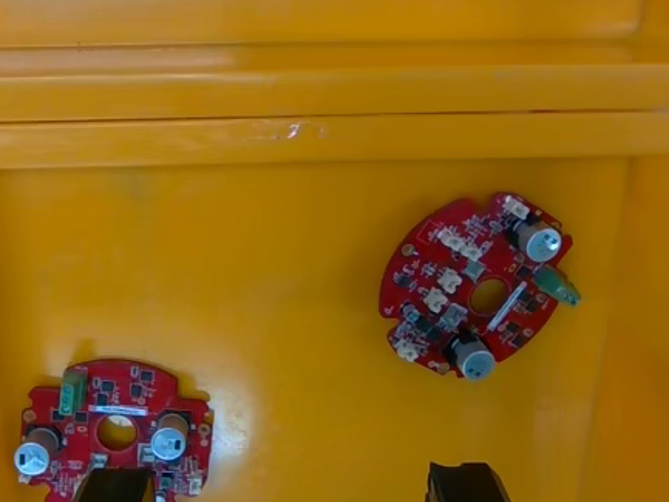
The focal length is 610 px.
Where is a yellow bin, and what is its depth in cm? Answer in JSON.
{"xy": [226, 136], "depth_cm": 19.7}
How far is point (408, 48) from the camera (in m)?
0.249
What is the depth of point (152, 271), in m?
0.277
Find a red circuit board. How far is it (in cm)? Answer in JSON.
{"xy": [144, 396], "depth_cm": 29.2}
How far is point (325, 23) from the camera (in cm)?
25.0
